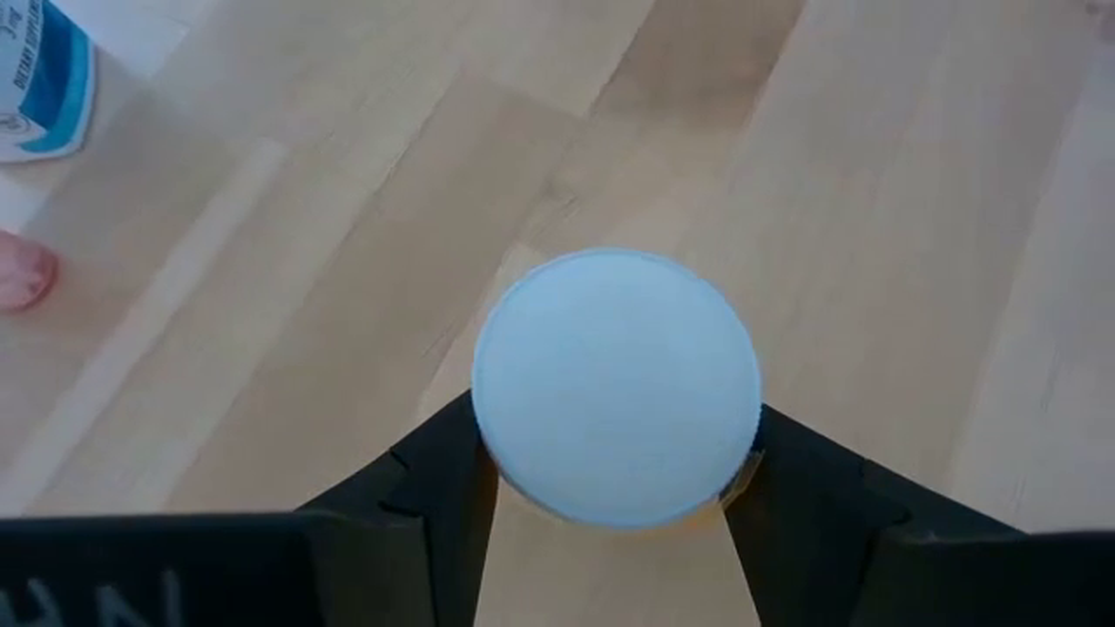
Cropping away the lower part of the picture bit by bit, which of the white cap at [617, 403] or the white bottle at [47, 53] is the last to remain? Answer: The white bottle
If this photo were printed on thin paper and viewed through the back against a light, would the white cap at [617, 403] appear to the left or right of the white bottle at [47, 53]? Answer: Left
With pixel columns counted from the left edge, is the centre column minus the white bottle at [47, 53]'s column positive or negative? Answer: Positive
For an observer way out past the white bottle at [47, 53] and the white cap at [617, 403], facing the camera, which would be the background object, the white bottle at [47, 53] or the white cap at [617, 403]? Answer: The white cap
Which side of the white cap at [617, 403], right or left in the camera view, faces away from the pink bottle at [28, 262]? Answer: Right
If someone said the white cap at [617, 403] is farther from the camera than the pink bottle at [28, 262], would they be right or wrong? Answer: Wrong
